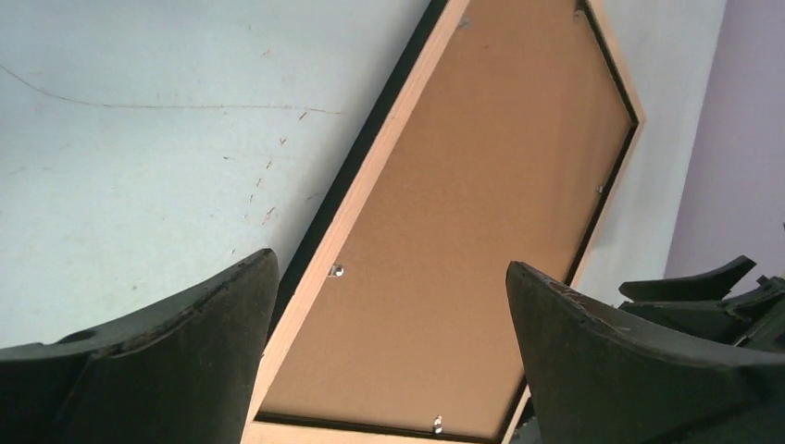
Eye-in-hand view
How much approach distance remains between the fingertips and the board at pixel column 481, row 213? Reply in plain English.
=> The board at pixel column 481, row 213: 14.1 centimeters.
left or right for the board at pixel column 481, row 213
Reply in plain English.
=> Right, no doubt.
